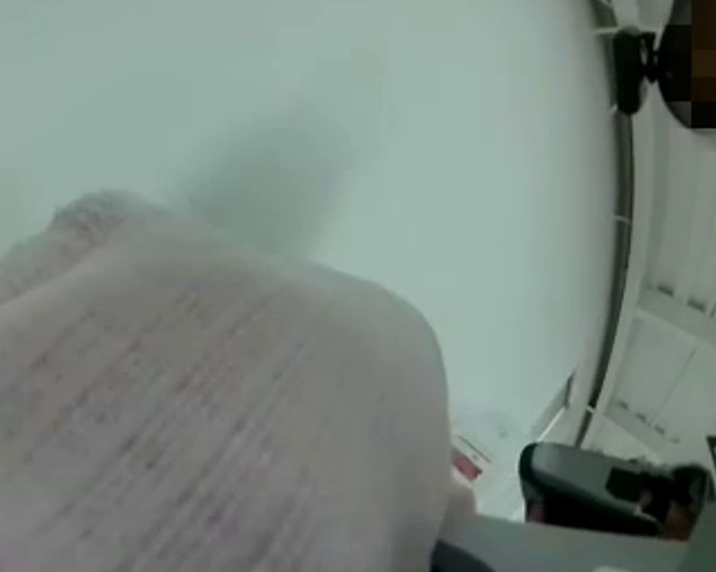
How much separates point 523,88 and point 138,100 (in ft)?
3.335

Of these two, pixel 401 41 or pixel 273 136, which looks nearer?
pixel 273 136

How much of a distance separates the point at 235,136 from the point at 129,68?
7.23 inches

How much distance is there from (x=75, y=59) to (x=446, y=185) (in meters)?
0.771

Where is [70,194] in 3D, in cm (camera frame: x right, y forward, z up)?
(-37.6, 35.0, 13.9)

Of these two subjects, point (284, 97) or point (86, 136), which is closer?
point (86, 136)

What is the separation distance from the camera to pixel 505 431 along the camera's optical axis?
1.244 metres

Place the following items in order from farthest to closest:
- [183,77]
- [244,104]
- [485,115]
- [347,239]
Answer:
[485,115]
[347,239]
[244,104]
[183,77]

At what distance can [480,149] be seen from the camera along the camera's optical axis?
34.91 inches

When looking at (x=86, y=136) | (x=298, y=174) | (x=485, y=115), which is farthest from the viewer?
(x=485, y=115)

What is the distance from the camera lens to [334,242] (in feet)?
2.200

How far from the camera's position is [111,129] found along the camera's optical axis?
36.4 cm

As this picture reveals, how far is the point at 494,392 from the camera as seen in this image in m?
1.493

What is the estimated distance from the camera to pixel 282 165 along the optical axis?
55.3 centimetres

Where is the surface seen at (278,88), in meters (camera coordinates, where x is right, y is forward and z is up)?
(-0.110, 0.507, 0.320)

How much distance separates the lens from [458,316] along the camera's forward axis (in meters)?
1.052

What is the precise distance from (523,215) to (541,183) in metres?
0.147

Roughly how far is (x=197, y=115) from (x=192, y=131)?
25mm

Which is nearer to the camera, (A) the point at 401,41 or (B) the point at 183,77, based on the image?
(B) the point at 183,77

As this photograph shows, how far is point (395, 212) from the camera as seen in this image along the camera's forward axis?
75.2cm

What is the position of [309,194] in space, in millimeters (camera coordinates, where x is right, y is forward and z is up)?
(-81, 603, 163)

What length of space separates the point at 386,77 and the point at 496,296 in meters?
0.787

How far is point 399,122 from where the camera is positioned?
690 millimetres
